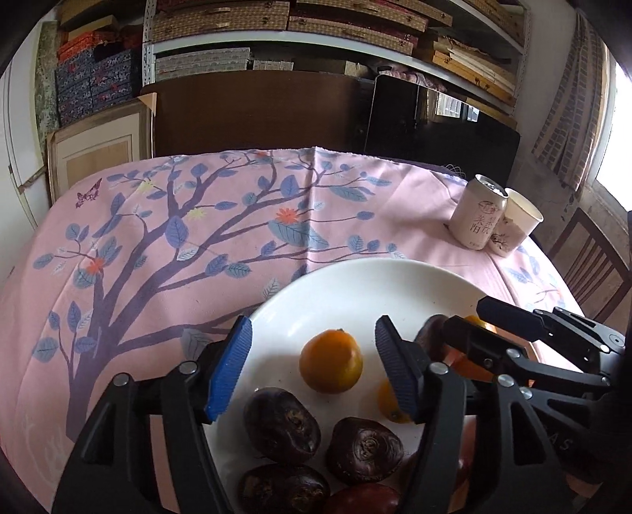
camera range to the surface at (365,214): 29.4 cm
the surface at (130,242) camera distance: 20.9 cm
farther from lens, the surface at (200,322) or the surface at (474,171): The surface at (474,171)
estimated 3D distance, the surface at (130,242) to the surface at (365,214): 27.9 cm
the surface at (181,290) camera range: 18.3 cm
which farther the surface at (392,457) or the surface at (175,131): The surface at (175,131)
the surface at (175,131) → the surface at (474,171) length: 140.9 cm
